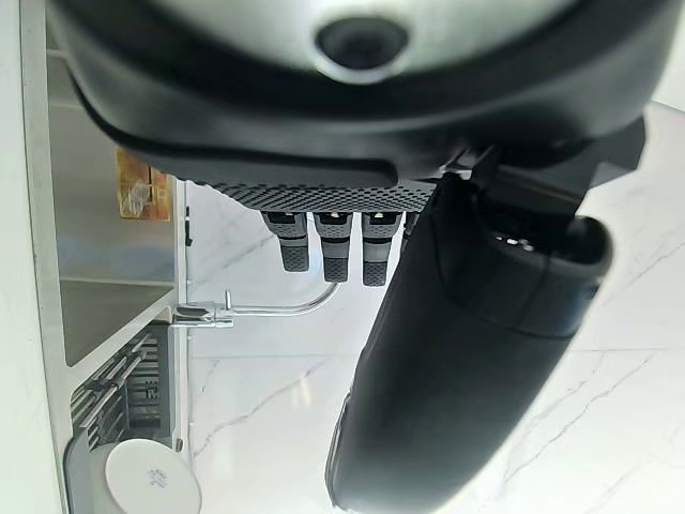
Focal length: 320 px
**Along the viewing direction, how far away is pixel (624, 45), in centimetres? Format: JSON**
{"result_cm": 3.9}

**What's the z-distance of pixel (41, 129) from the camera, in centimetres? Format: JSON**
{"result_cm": 18.3}

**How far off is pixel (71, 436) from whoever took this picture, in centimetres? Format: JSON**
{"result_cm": 22.2}

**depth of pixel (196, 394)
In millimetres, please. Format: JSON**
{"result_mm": 674}

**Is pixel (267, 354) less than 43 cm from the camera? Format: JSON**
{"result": false}

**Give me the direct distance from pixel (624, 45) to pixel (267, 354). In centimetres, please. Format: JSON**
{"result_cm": 73.4}

